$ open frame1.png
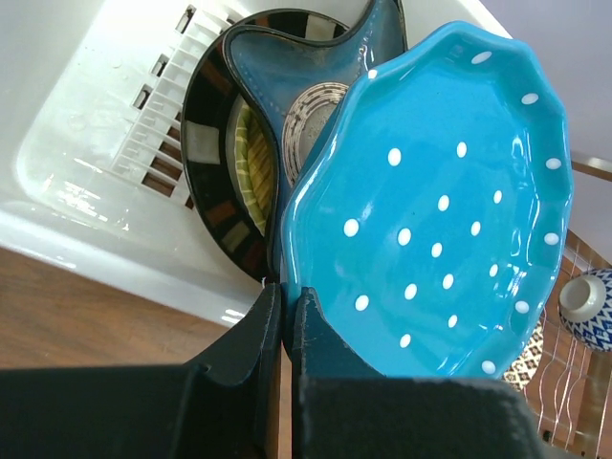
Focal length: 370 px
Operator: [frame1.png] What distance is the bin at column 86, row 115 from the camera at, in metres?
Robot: 0.276 meters
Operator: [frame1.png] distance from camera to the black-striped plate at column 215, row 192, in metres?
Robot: 0.247 meters
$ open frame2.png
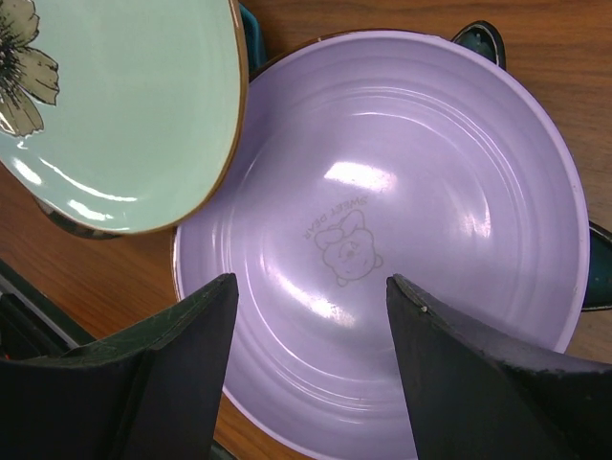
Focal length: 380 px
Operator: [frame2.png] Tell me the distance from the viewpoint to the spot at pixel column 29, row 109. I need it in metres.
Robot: 0.220 meters
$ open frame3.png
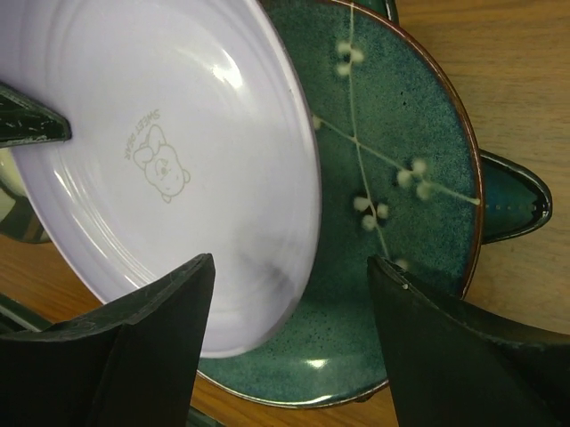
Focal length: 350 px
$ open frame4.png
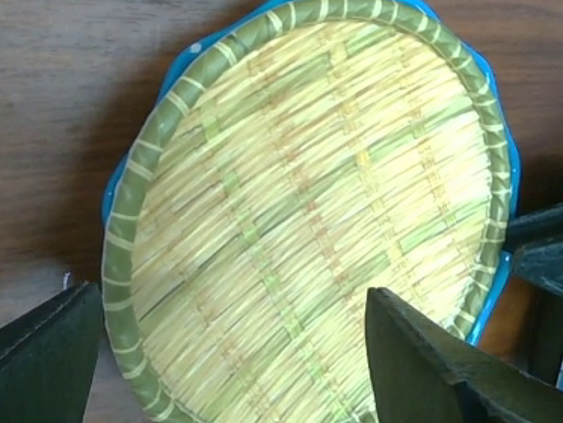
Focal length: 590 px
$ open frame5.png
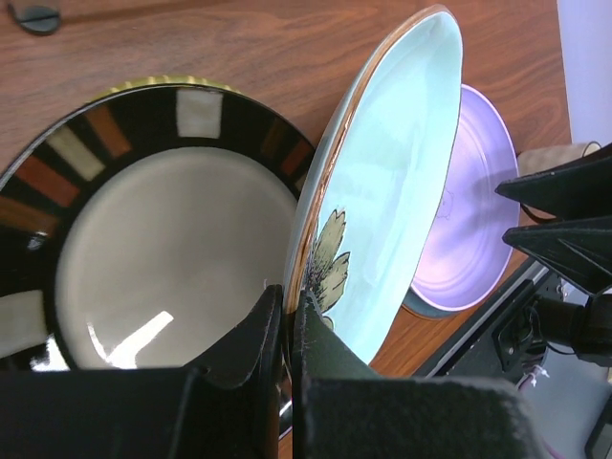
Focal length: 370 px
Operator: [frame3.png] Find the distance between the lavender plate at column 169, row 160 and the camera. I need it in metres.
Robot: 0.176 meters
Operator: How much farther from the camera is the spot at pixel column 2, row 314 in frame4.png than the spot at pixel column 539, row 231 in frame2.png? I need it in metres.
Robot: 0.049 meters
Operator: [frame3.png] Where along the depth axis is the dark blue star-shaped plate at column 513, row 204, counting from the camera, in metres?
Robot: 0.151 meters
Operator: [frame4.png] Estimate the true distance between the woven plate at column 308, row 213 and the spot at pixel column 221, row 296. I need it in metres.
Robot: 0.045 meters
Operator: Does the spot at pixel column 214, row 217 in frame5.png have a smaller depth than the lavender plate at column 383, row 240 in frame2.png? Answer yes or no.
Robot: no
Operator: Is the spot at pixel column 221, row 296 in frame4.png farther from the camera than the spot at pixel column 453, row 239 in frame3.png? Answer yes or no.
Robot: yes
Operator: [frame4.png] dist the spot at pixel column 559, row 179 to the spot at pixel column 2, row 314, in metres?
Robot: 0.250 meters
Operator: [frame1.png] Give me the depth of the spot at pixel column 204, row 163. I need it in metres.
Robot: 0.242 meters
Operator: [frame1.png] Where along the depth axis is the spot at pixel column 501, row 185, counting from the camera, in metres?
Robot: 0.207 meters
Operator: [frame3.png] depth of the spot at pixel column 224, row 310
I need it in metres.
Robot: 0.177 meters
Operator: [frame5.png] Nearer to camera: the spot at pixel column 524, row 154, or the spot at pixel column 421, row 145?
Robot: the spot at pixel column 421, row 145
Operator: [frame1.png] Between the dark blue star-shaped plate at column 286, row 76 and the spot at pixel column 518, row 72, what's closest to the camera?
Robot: the spot at pixel column 518, row 72
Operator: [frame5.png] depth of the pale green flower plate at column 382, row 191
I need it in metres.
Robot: 0.206 meters
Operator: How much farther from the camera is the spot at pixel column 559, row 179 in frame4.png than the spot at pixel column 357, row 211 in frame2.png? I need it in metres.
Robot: 0.089 meters
